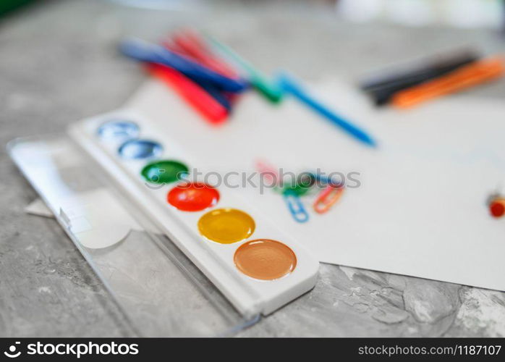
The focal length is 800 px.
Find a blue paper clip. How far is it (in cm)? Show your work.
Location: (324, 179)
Opposite edges: (305, 172), (341, 185)
Size in pixels = √((341 - 305)² + (185 - 172)²) = 38 px
Actual size ≈ 2.6 cm
Depth = focal length · actual size / size in pixels = 800 · 2.6 / 38 = 54.7 cm
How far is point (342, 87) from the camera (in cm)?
67.4
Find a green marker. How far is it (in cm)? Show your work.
Location: (252, 72)
Opposite edges: (205, 35), (281, 100)
Size in pixels = √((281 - 205)² + (100 - 35)²) = 100 px
Actual size ≈ 8.2 cm
Depth = focal length · actual size / size in pixels = 800 · 8.2 / 100 = 65.6 cm
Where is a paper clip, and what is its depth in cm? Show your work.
Location: (328, 198)
Opposite edges: (315, 211), (343, 186)
Size in pixels = √((343 - 315)² + (211 - 186)²) = 38 px
Actual size ≈ 2.5 cm
Depth = focal length · actual size / size in pixels = 800 · 2.5 / 38 = 52.6 cm
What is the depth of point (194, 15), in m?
0.82
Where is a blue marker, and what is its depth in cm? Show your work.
Location: (179, 64)
Opposite edges: (121, 43), (245, 88)
Size in pixels = √((245 - 121)² + (88 - 43)²) = 132 px
Actual size ≈ 11.0 cm
Depth = focal length · actual size / size in pixels = 800 · 11.0 / 132 = 66.7 cm
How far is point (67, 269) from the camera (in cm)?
48.3
